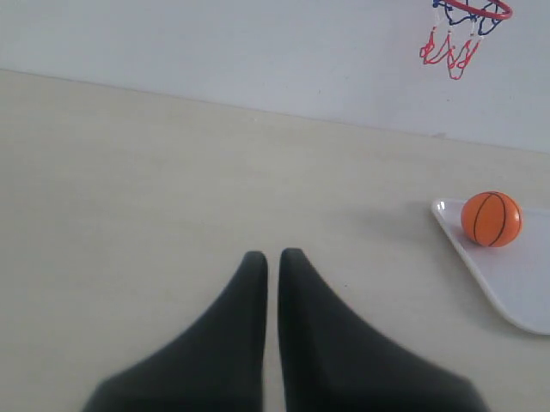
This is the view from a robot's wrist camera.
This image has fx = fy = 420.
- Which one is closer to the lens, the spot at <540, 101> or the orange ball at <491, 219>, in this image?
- It's the orange ball at <491, 219>.
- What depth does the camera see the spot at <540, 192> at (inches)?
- About 25.2 inches.
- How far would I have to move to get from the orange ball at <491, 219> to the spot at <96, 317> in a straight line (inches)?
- Best guess: 15.3 inches.
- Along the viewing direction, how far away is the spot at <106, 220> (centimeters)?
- 40.9 centimeters, roughly.
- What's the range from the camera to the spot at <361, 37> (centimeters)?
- About 63.3 centimeters.
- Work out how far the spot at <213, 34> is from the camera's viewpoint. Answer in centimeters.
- 63.0 centimeters.
